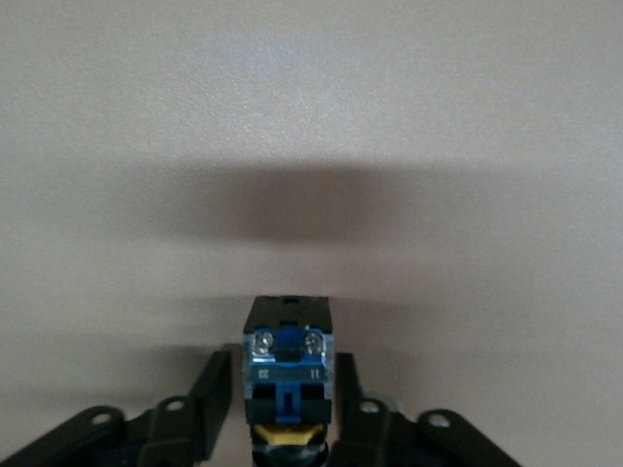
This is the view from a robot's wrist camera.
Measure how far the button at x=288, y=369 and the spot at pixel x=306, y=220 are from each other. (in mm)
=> 55 mm.
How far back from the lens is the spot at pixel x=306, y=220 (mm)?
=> 149 mm.
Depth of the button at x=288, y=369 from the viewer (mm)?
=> 123 mm.
